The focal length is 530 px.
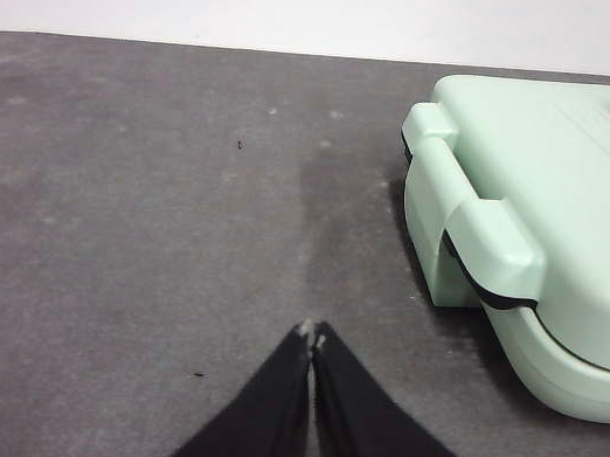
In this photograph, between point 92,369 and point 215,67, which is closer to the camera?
point 92,369

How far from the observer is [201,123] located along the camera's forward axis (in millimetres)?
487

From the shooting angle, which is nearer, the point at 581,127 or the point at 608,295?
the point at 608,295

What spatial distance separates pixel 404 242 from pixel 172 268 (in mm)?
152

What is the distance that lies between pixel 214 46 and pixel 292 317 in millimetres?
490

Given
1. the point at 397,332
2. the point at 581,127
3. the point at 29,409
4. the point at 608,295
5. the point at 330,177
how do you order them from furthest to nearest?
the point at 330,177, the point at 581,127, the point at 397,332, the point at 29,409, the point at 608,295

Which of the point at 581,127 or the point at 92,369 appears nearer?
the point at 92,369

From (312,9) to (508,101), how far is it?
15.24 inches

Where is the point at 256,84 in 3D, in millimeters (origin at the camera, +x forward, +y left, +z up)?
(581, 53, 159)

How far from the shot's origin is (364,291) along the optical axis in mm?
315

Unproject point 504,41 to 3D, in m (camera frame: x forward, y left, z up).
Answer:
(0.695, -0.263, 0.248)

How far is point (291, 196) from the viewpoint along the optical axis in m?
0.395

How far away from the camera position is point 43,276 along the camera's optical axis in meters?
0.304

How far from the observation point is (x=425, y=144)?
31.9 centimetres

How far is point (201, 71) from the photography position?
0.600 m

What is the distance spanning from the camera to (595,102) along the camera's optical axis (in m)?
0.358

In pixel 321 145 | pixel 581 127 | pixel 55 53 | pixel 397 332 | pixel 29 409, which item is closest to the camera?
pixel 29 409

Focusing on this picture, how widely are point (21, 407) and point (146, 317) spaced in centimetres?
7.0

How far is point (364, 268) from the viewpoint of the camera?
0.332 meters

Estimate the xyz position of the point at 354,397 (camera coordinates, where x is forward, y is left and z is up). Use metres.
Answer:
(0.087, -0.008, -0.027)

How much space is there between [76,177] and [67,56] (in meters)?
0.287

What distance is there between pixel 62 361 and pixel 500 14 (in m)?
0.649

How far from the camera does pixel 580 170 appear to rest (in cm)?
26.9
